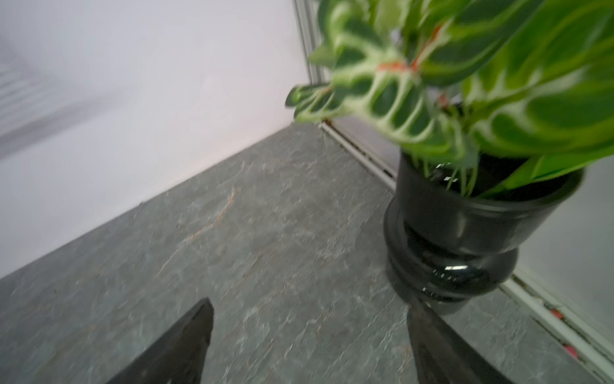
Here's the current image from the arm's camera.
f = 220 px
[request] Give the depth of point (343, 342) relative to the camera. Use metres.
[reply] 0.243 metres
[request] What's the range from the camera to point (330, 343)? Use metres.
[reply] 0.245 metres
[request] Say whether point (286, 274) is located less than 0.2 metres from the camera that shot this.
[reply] nope
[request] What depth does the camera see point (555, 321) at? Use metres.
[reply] 0.215 metres
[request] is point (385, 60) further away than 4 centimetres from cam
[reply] yep
